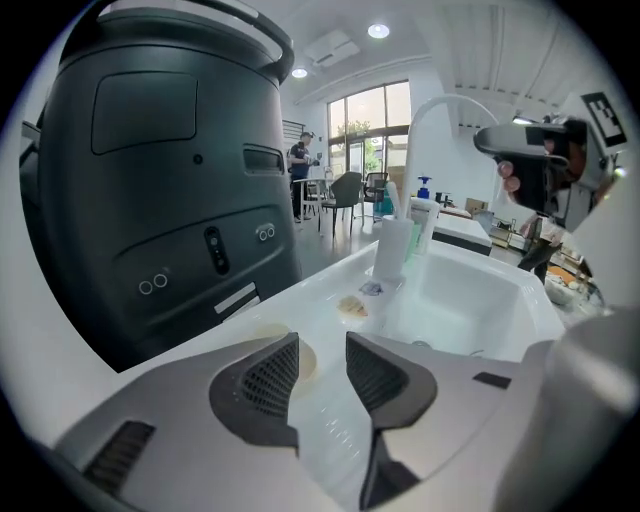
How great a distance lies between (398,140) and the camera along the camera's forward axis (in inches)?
141.93

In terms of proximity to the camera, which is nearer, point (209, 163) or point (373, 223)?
point (209, 163)

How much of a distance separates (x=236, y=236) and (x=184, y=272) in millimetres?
110

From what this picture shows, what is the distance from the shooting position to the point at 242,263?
0.282m

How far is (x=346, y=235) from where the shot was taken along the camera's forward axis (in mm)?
2153

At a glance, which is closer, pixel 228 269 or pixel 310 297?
pixel 310 297

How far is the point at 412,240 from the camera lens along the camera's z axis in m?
0.309

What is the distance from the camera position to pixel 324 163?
17.457ft

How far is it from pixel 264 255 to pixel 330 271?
0.522 feet

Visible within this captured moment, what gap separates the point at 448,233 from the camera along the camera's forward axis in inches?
24.58

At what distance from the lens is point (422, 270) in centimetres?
33.5

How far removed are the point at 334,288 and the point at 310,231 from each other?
2.124 meters

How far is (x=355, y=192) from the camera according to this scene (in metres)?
1.741

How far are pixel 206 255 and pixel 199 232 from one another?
0.040 m

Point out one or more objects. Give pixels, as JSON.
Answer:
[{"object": "large black machine", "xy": [150, 180]}]

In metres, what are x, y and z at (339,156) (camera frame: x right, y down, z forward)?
(0.675, -3.758, 4.950)

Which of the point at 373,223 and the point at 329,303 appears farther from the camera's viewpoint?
the point at 373,223

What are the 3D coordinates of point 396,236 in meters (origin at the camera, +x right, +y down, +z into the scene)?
(0.131, -0.037, 0.245)
